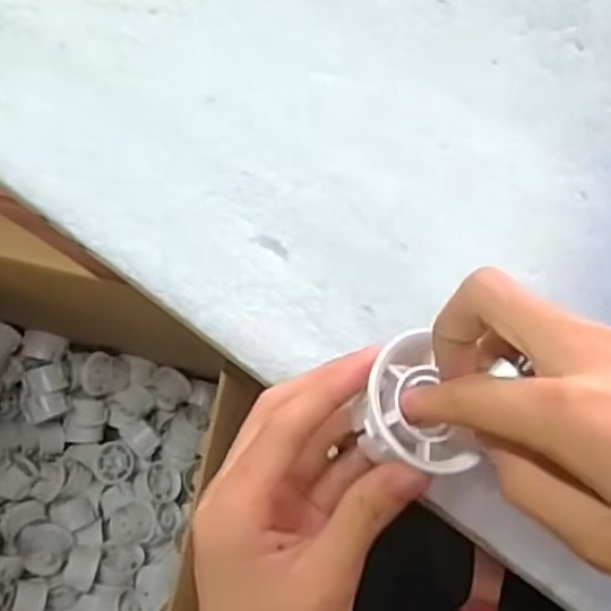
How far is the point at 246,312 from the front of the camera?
348 millimetres

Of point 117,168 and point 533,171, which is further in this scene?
point 117,168

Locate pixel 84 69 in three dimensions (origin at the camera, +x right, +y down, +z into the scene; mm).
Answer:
(-117, -128, 388)

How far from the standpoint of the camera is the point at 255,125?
367mm

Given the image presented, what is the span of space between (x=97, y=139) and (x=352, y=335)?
0.173 meters

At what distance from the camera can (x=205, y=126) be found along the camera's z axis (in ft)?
1.222

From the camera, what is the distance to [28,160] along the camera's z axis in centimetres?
38.3

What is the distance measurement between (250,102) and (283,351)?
0.135 meters

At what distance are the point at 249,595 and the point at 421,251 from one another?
0.172 m

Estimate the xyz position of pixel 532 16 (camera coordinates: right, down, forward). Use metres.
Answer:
(0.122, -0.155, 0.353)

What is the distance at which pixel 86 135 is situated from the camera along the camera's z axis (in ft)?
1.252

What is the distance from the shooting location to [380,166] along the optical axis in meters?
0.348

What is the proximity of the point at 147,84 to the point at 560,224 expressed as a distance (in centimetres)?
23.0

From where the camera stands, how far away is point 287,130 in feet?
1.189

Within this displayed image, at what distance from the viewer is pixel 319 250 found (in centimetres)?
34.7

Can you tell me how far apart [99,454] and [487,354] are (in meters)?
0.853

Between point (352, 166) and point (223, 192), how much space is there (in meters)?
0.068

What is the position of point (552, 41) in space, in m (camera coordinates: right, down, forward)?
(0.132, -0.140, 0.349)

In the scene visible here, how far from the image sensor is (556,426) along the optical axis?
7.86 inches
